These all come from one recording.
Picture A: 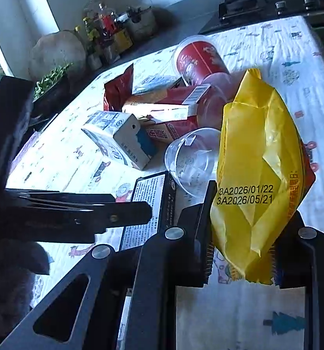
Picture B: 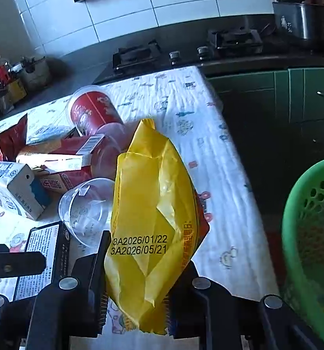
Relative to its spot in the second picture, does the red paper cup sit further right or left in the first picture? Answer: right
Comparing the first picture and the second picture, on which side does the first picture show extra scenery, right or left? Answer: left
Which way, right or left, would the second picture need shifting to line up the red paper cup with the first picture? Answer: right
